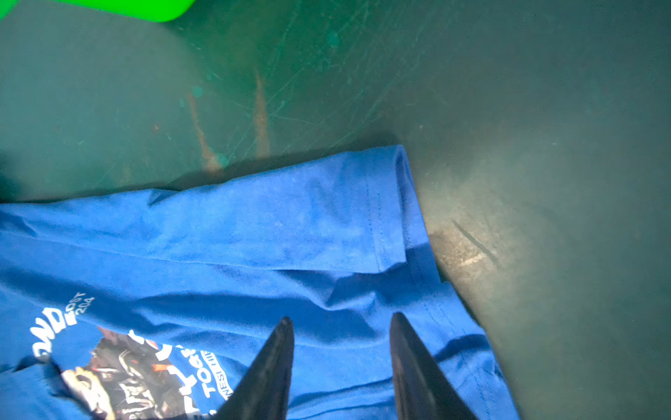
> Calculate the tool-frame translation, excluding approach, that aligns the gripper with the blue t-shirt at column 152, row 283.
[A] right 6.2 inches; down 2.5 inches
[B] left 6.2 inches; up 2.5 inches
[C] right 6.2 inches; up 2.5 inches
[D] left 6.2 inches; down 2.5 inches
D
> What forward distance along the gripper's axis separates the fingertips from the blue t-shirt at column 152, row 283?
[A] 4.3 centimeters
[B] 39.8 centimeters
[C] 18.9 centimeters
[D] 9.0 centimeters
D
